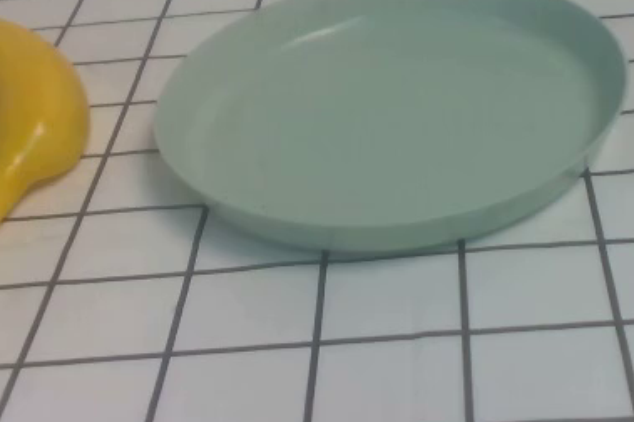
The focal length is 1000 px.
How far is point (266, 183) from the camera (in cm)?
38.1
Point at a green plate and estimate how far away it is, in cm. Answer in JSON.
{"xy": [390, 114], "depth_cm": 41.2}
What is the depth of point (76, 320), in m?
0.33
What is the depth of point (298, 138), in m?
0.40
